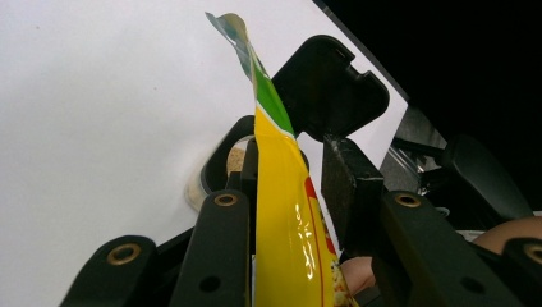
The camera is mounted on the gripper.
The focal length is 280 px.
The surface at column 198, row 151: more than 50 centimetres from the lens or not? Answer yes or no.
no
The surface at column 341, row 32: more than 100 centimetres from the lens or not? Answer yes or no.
no
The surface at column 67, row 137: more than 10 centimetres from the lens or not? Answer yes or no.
yes
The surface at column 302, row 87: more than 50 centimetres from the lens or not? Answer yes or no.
no
